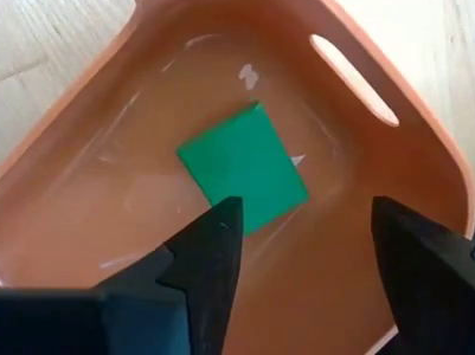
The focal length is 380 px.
Q: With the orange bin located at (91, 194) held still, would the gripper need to move right to line up with it? Format: JSON
A: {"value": false}
Q: Which lateral direction in the image, right or left, should the green block located at (236, 159) be shifted to align with the gripper? Format: JSON
A: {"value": "right"}
